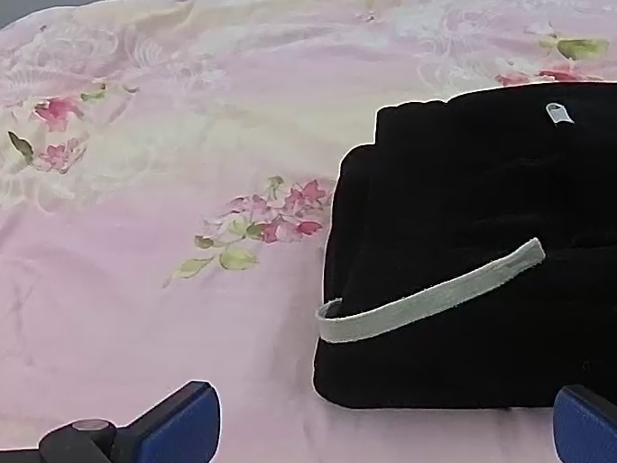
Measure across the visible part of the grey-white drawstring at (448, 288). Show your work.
True size ≈ 12.6 cm
Edge pixels: (319, 329), (542, 260)
Apparent size = sqrt((542 - 319)^2 + (329 - 260)^2) = 233 px
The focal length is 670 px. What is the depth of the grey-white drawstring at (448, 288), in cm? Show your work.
Depth = focal length * true size / apparent size = 670 * 12.6 / 233 = 36.2 cm
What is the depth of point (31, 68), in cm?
83.0
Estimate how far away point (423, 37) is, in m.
0.794
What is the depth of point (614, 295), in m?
0.350
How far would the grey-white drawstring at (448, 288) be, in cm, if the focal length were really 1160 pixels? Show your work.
Depth = focal length * true size / apparent size = 1160 * 12.6 / 233 = 62.7 cm
